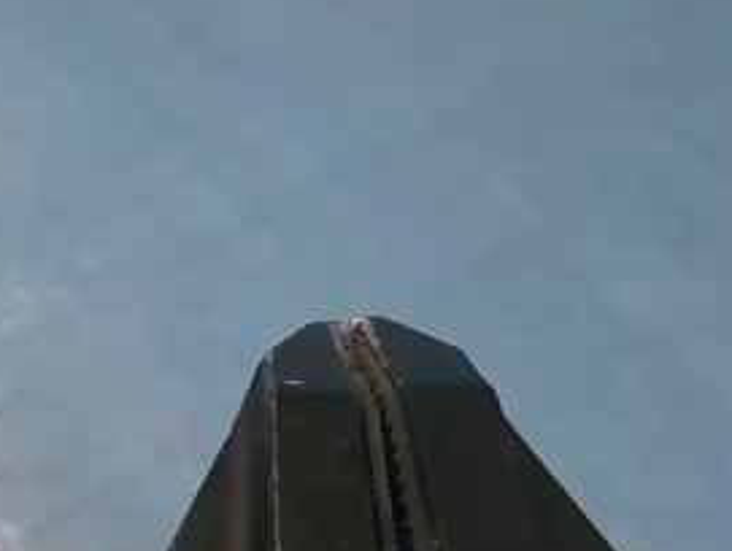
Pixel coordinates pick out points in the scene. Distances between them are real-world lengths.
distance from point (95,185) to point (263,103)	6.0 cm
point-to-point distance point (336,338)–point (257,498)	2.4 cm
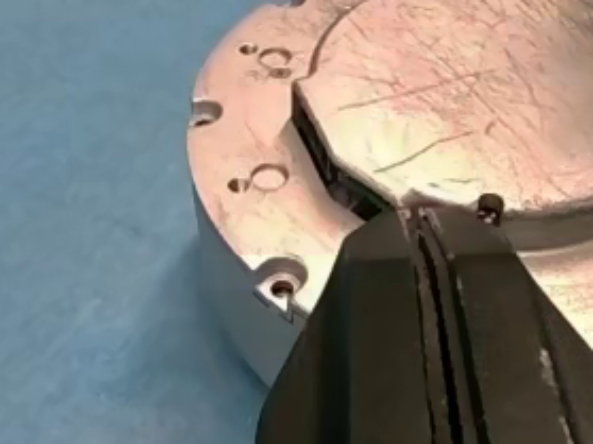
distance from point (404,243) to point (315,228)	2.7 cm
point-to-point distance point (100,37)–point (22,251)	7.1 cm
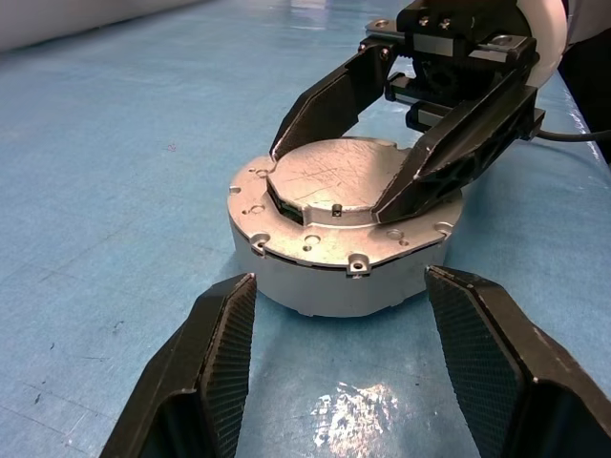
distance from point (543,444) to point (383,368)	7.2 cm
point-to-point distance point (134,114)–point (226,144)	10.3 cm
